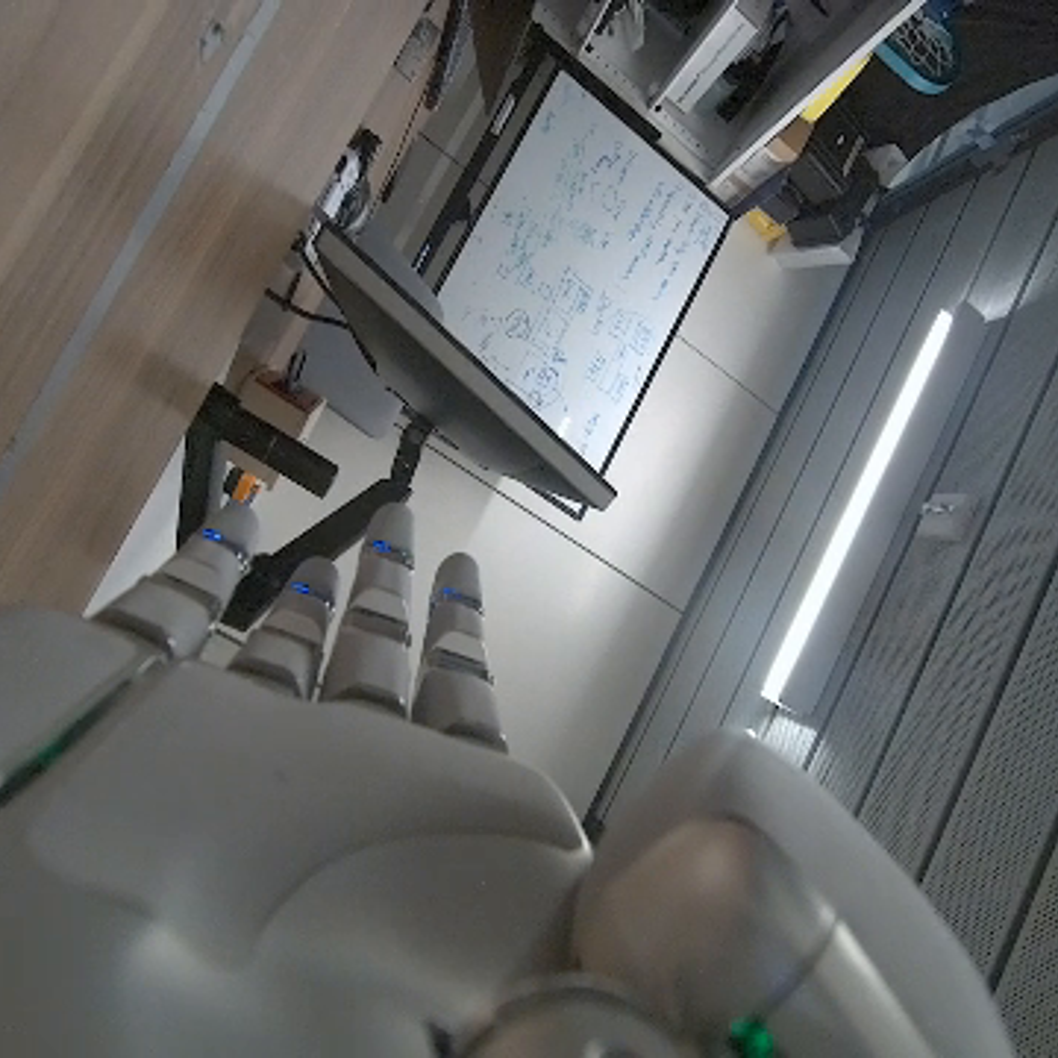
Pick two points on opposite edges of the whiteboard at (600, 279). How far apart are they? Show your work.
Real span ≈ 77.0 cm
Opposite edges: (479, 214), (678, 321)
Span in the image = √((678 - 479)² + (321 - 214)²) = 226 px
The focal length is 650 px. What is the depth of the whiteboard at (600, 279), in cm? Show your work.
Distance from the camera = focal length · real span / span in the image = 650 · 77.0 / 226 = 221.5 cm
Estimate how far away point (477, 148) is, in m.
2.066
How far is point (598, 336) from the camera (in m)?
2.236
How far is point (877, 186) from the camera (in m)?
2.397
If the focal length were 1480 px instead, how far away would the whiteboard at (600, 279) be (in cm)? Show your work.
Distance from the camera = focal length · real span / span in the image = 1480 · 77.0 / 226 = 504.2 cm
